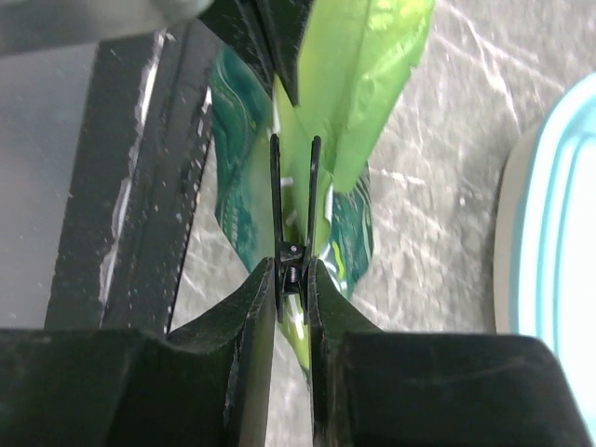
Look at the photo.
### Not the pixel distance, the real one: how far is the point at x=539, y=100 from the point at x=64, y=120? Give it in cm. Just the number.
46.1

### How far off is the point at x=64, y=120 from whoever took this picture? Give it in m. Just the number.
0.337

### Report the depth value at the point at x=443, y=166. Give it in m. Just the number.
0.363

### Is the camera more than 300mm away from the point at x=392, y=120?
Yes.

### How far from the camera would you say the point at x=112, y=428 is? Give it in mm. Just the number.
31

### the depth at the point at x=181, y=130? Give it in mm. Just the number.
346

